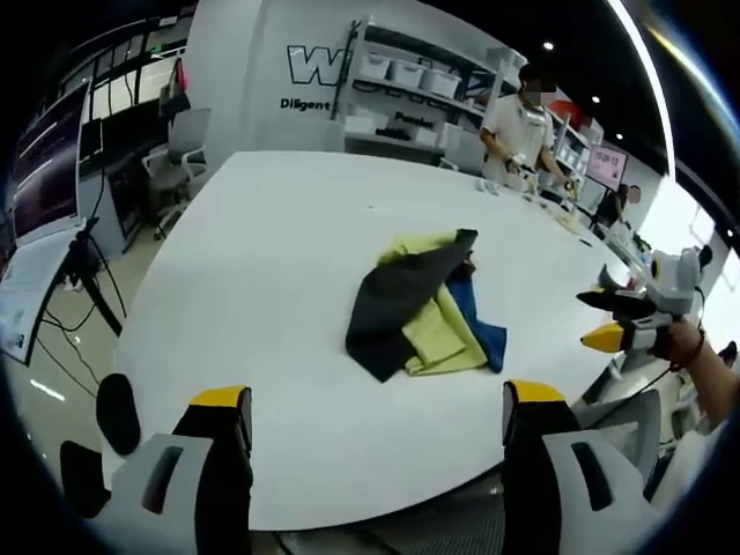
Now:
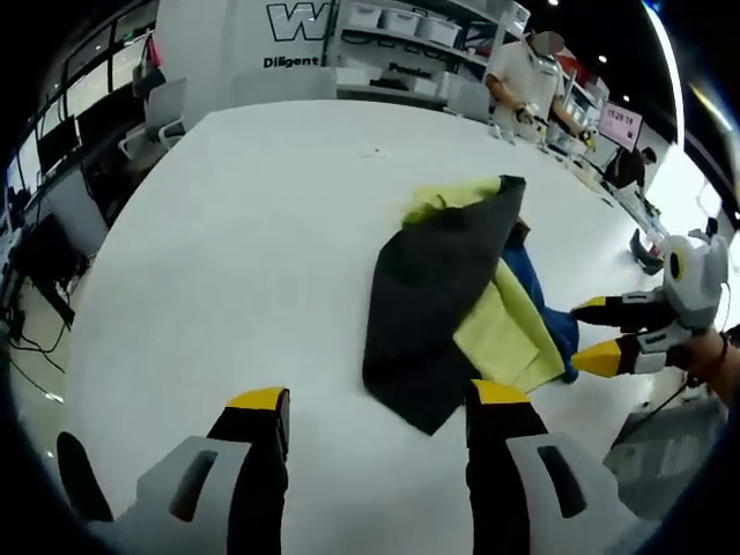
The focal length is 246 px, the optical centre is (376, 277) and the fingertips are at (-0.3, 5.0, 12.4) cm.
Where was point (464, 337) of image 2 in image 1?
[409, 330]
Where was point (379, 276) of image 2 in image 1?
[361, 293]
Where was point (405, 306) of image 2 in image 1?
[373, 309]
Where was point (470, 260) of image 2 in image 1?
[418, 286]
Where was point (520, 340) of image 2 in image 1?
[451, 338]
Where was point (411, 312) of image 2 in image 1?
[376, 312]
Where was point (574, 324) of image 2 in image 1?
[501, 334]
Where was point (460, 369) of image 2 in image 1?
[405, 348]
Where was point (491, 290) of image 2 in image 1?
[433, 306]
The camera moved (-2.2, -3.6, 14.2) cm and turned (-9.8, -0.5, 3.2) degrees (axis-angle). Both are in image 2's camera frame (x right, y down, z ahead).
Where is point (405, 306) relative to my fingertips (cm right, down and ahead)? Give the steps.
Match in image 1: (373, 309)
Lens distortion: small
Corrected for the turn = (373, 309) rotated by (9.8, 0.5, -3.2) degrees = (376, 267)
Parallax in y = 267 − 306 = -39 px
Pixels from centre = 267 − 277 = -10 px
Depth = (focal length × move down − pixels from centre × move ahead) ÷ parallax = (246 × (-3.6) − (-10) × 14.2) ÷ (-39) = (-885.6 − (-142)) ÷ (-39) = -743.6 ÷ (-39) = 19.1 cm
Right of the camera = (x − centre x) × depth ÷ focal length = (405 − 376) × 19.1 ÷ 246 = 2.3 cm
Down from the camera = (y − centre y) × depth ÷ focal length = (306 − 277) × 19.1 ÷ 246 = 2.3 cm
From the fingertips = (right, down, depth) − fingertips = (2.3, 2.3, 19.1) − (-0.3, 5.0, 12.4) = (2.6, -2.7, 6.7) cm
If I closed now, would that point be between the fingertips? no
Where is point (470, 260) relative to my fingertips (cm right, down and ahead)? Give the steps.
Match in image 1: (418, 286)
Lens distortion: too large to triangulate
Depth by eye ≈ 21.4 cm
Right of the camera ≈ 8.6 cm
Down from the camera ≈ -1.6 cm
From the fingertips = (right, down, depth) − fingertips = (8.6, -1.6, 21.4) − (-0.3, 5.0, 12.4) = (8.9, -6.6, 9.0) cm
If I closed now, would that point be between the fingertips? no
